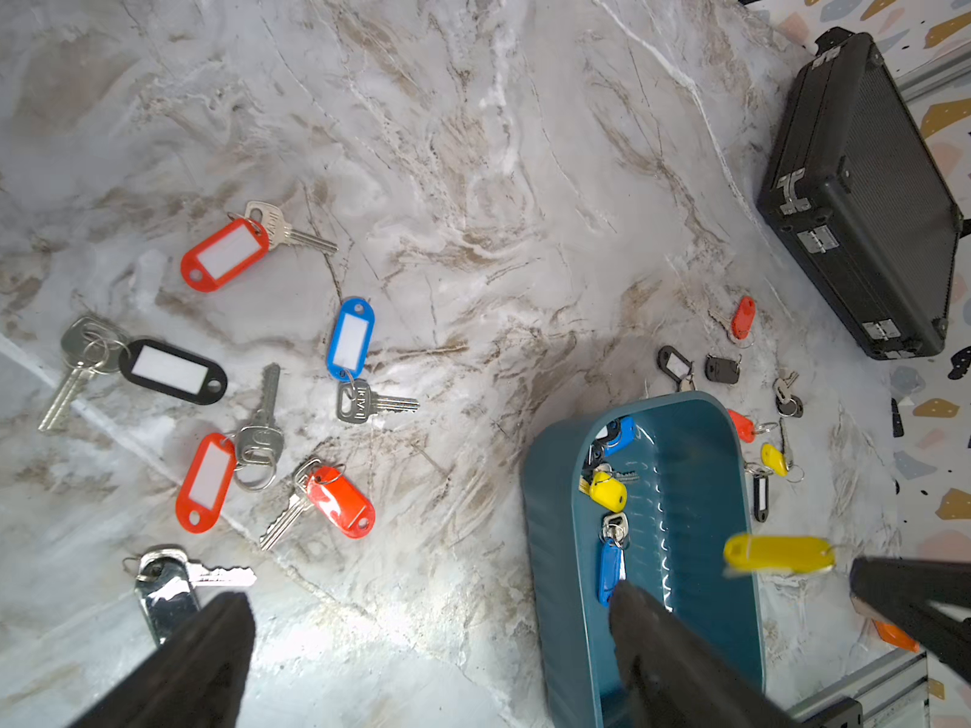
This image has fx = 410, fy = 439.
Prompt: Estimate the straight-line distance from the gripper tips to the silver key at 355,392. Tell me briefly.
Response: About 16.3 cm straight-line.

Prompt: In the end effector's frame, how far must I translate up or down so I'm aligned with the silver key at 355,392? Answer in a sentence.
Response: The up/down move of the end effector in its own frame that lines it up with the silver key at 355,392 is 3.0 cm down.

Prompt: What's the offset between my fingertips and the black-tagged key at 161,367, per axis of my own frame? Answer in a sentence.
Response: The move is 13.5 cm left, 0.1 cm up and 12.2 cm forward.

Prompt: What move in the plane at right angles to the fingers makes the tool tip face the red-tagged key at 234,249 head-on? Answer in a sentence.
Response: Translate 10.7 cm left and 4.7 cm up.

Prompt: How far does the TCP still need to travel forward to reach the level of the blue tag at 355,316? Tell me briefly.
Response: Still 17.3 cm.

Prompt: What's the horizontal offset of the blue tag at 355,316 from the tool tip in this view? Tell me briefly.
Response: About 4.6 cm left.

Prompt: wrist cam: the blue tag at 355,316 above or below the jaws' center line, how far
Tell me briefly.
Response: 0.8 cm up relative to the gripper axis.

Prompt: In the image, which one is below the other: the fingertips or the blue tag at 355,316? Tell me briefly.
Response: In the image, the fingertips are below the blue tag at 355,316.

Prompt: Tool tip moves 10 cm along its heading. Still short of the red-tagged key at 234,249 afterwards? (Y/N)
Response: Y.

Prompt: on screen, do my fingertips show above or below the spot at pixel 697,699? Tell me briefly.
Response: In the photo, the fingertips are above the spot at pixel 697,699.

